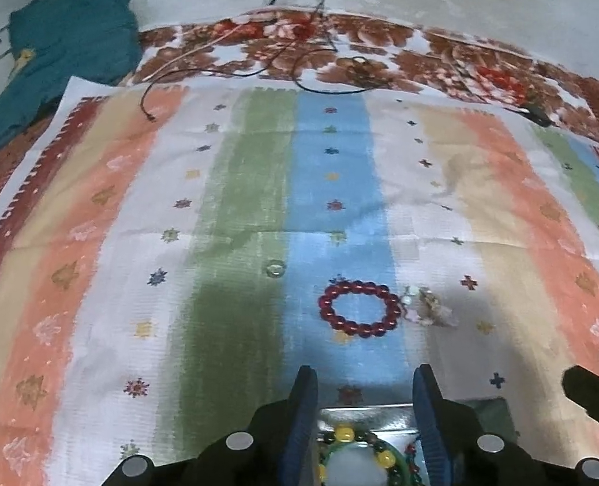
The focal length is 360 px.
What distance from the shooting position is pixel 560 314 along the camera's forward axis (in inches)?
12.91

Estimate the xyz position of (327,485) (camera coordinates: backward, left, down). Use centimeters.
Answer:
(-22.1, -1.4, 18.1)

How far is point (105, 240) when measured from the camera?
38.7 cm

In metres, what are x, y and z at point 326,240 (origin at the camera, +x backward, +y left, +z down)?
(-0.394, -0.030, -0.003)

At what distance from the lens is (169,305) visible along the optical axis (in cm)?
32.9

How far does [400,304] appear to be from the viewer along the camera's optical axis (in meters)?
0.339

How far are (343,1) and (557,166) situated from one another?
2.302ft

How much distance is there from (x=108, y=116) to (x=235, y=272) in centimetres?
48.6

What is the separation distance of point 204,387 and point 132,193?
29.2cm

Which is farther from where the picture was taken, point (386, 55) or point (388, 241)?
point (386, 55)

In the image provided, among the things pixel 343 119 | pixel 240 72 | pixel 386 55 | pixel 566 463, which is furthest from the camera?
pixel 386 55

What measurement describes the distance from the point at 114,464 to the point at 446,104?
0.795 meters

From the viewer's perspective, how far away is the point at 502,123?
64.2 cm

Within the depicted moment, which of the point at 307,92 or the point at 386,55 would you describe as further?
the point at 386,55

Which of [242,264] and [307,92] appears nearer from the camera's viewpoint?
[242,264]

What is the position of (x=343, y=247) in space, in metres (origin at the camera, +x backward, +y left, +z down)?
(-0.389, -0.048, 0.004)

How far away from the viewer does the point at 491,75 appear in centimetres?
75.5

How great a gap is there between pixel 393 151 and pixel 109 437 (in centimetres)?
51.5

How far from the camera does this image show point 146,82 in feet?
2.230

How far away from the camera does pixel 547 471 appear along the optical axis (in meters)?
0.051

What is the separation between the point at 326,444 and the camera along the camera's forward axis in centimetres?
24.0

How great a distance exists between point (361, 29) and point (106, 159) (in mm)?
705

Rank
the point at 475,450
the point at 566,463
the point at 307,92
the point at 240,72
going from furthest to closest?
the point at 240,72, the point at 307,92, the point at 566,463, the point at 475,450
